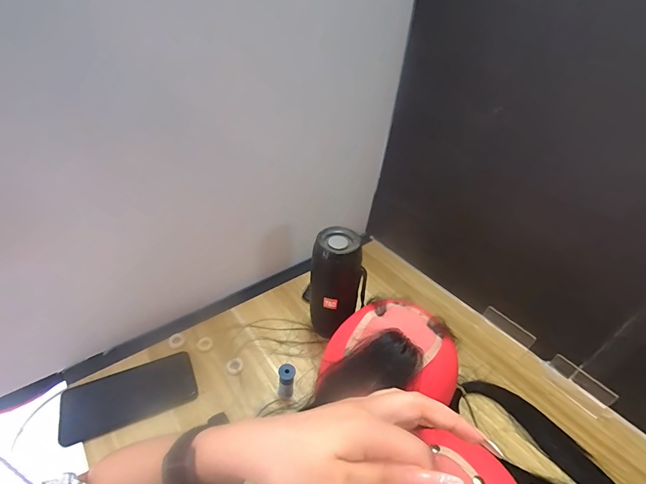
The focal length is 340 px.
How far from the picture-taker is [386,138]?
25.26 inches

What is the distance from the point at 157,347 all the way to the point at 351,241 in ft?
1.069

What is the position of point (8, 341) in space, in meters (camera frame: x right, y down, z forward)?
(-0.372, 0.119, 0.382)

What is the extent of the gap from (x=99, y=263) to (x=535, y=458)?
1.884 ft

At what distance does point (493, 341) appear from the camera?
57.4 cm

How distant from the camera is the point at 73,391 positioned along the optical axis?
0.432m

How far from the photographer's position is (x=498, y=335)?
58.4 cm

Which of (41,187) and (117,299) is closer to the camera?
(41,187)

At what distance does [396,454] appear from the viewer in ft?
0.694

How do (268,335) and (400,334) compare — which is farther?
(268,335)

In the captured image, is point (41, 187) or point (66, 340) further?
point (66, 340)

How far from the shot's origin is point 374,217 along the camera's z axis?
2.420 ft

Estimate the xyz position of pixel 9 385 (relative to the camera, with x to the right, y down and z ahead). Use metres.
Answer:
(-0.410, 0.190, 0.421)

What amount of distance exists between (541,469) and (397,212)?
0.447 m

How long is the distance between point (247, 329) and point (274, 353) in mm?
63

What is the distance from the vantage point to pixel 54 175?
0.737ft

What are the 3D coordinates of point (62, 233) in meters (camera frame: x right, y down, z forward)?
(-0.241, -0.007, 0.303)

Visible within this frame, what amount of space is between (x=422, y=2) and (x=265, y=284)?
0.509m

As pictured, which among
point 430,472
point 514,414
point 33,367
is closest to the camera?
point 430,472

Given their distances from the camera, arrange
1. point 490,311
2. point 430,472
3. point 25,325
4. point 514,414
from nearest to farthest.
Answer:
1. point 430,472
2. point 25,325
3. point 514,414
4. point 490,311

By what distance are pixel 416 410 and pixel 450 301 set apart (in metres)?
0.431

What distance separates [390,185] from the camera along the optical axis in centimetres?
68.7

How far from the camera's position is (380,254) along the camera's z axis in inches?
27.86
